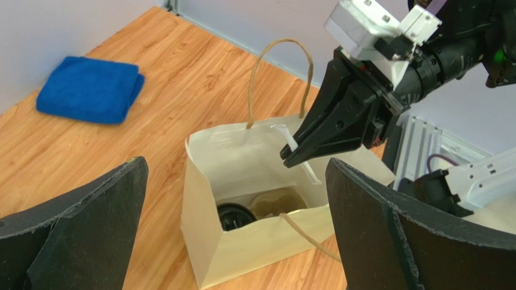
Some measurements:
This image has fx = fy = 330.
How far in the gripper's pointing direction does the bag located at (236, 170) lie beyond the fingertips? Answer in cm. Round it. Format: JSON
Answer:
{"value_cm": 17}
